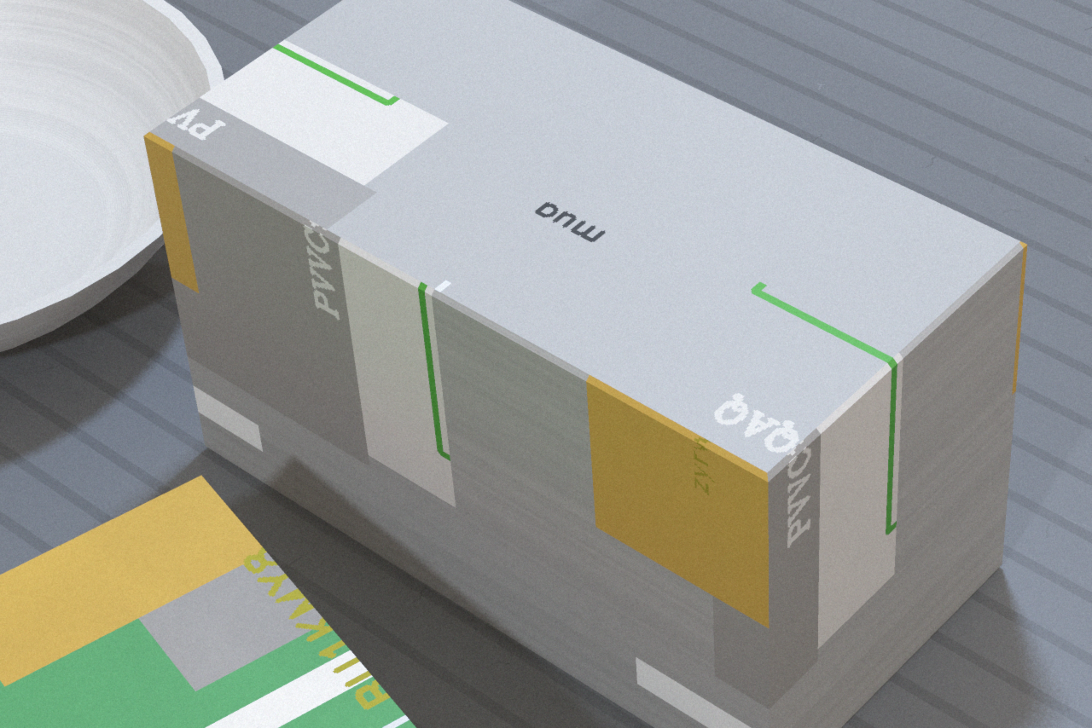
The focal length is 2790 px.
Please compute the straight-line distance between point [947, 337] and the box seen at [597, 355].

Approx. 54 millimetres

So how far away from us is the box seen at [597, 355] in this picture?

Approx. 418 millimetres

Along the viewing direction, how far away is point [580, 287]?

Approx. 429 millimetres

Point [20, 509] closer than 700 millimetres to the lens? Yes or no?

Yes

